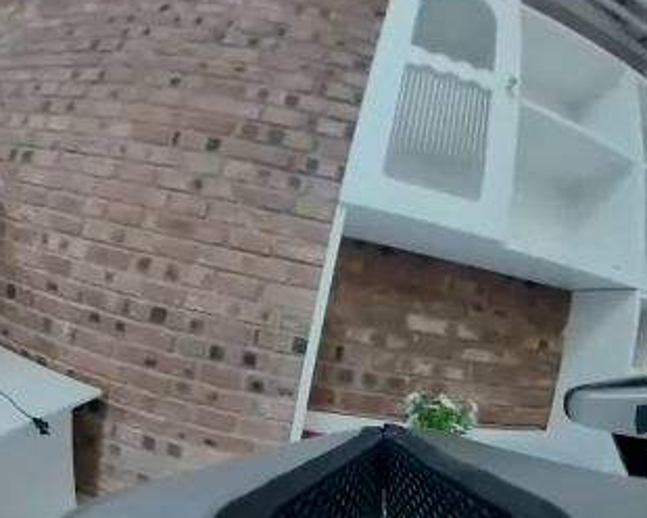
Question: Of the two, the point at (625, 28) and the point at (387, 109), which one is farther back?
(A) the point at (387, 109) (B) the point at (625, 28)
Answer: B

Question: Tell me the distance from the viewpoint to the point at (289, 274).
(A) 1254 millimetres (B) 1933 millimetres (C) 528 millimetres (D) 814 millimetres
Answer: D

Question: Which of the point at (140, 193) and the point at (426, 159) is the camera farther from?
(A) the point at (140, 193) (B) the point at (426, 159)
Answer: A

Question: depth of the point at (399, 207)
(A) 501 millimetres (B) 787 millimetres
Answer: A

Question: What's the depth of the point at (88, 331) in this frame?
(A) 790 millimetres (B) 1244 millimetres (C) 501 millimetres
Answer: A

Question: Based on this photo, what's the distance between the point at (88, 331) and the point at (426, 159)?
(A) 955 millimetres (B) 593 millimetres
Answer: A

